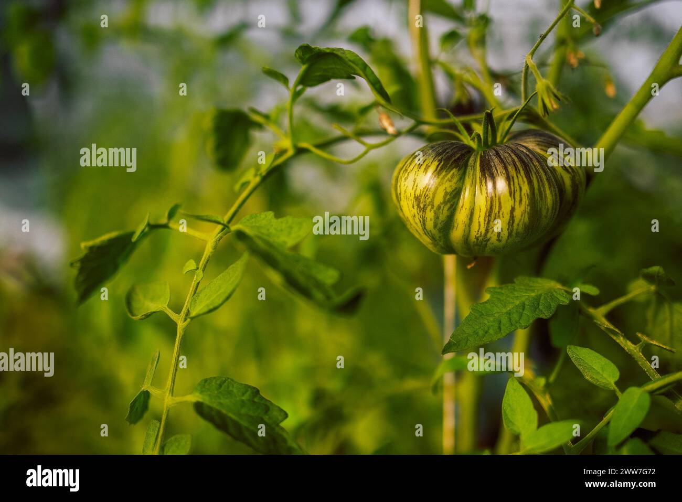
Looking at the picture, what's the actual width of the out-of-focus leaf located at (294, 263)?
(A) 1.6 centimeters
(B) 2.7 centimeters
(B) 2.7 centimeters

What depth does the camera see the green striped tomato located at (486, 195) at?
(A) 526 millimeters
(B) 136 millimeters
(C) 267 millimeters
(C) 267 millimeters

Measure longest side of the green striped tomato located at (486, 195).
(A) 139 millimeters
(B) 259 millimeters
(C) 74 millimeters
(C) 74 millimeters

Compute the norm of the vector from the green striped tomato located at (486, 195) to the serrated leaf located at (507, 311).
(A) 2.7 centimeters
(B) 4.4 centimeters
(B) 4.4 centimeters

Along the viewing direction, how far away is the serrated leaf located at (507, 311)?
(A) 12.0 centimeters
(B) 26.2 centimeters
(B) 26.2 centimeters

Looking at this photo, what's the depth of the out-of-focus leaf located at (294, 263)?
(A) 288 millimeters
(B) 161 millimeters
(A) 288 millimeters

